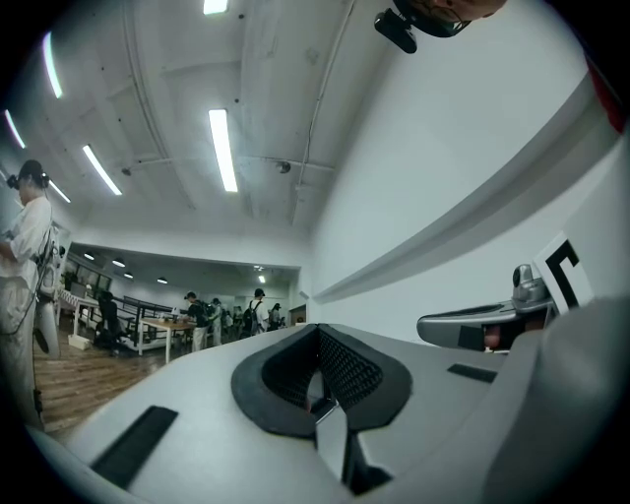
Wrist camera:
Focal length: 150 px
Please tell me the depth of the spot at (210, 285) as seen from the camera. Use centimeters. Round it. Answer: 435 centimeters
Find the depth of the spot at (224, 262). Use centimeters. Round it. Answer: 269 centimeters
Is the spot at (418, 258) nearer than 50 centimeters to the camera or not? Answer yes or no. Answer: no
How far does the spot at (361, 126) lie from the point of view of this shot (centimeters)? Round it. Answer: 120 centimeters
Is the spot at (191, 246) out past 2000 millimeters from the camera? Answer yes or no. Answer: yes
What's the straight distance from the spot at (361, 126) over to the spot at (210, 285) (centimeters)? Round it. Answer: 568 centimeters
